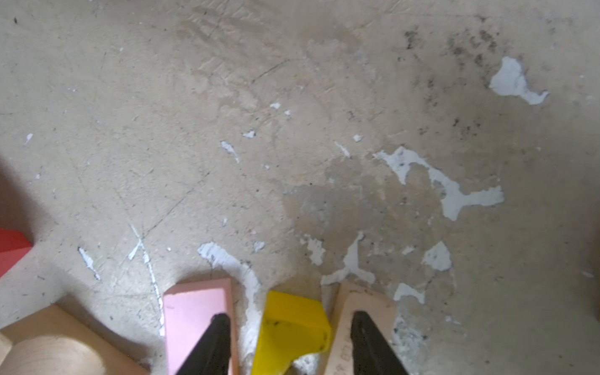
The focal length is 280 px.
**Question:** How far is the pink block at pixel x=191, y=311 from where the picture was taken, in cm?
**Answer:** 13.1 centimetres

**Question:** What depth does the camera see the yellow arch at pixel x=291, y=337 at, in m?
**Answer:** 0.121 metres

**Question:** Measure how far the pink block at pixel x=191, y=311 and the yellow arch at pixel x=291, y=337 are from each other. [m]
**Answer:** 0.047 metres

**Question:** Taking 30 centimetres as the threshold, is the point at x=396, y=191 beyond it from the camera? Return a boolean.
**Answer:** false

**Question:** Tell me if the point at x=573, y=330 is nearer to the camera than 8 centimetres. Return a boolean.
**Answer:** false

